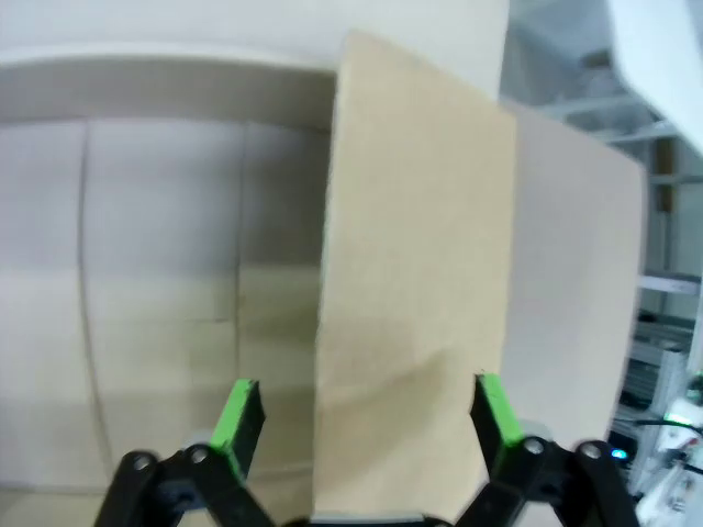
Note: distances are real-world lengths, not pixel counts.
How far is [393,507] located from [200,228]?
188 millimetres

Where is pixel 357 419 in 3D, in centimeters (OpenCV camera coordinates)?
(0.0, 5.4, 14.0)

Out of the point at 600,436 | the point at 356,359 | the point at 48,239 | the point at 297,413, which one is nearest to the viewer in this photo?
the point at 356,359

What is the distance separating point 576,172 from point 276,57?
35.4cm

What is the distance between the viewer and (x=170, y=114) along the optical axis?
0.204 m

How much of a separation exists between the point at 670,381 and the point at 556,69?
4.374 ft

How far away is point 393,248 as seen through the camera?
14.0 cm

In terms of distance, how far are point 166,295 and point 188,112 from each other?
4.34 inches

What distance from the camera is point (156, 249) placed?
21.9cm

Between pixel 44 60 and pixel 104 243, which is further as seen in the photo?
pixel 104 243

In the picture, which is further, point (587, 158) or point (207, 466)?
point (587, 158)

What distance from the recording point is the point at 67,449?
20.0 cm

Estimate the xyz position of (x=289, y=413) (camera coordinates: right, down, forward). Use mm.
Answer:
(-48, 100, 267)

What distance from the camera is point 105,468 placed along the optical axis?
21.3 centimetres

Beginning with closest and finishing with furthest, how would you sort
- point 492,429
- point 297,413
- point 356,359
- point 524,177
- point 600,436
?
point 492,429
point 356,359
point 297,413
point 524,177
point 600,436

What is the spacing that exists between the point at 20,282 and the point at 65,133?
95 millimetres

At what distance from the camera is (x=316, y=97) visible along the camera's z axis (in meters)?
0.186

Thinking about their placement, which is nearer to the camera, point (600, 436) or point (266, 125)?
point (266, 125)

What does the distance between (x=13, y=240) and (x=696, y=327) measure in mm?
1631

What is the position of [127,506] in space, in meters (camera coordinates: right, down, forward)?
(-0.052, 0.054, 0.069)

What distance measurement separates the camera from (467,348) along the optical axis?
0.587ft

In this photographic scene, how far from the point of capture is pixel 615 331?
0.455 metres

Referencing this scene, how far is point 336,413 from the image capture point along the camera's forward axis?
0.133 metres
